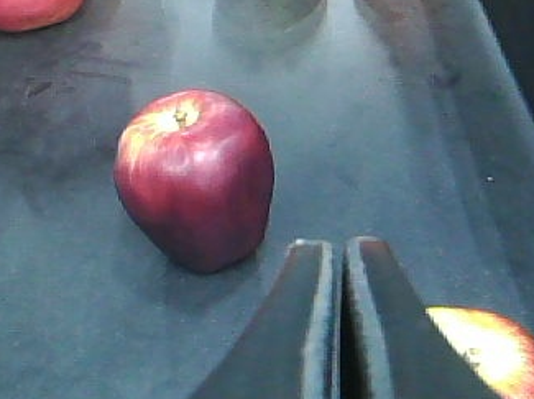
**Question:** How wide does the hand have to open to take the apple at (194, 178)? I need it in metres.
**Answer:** The apple at (194, 178) measures 0.087 m across.

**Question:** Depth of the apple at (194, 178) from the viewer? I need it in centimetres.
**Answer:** In camera coordinates, the apple at (194, 178) has a depth of 35.7 cm.

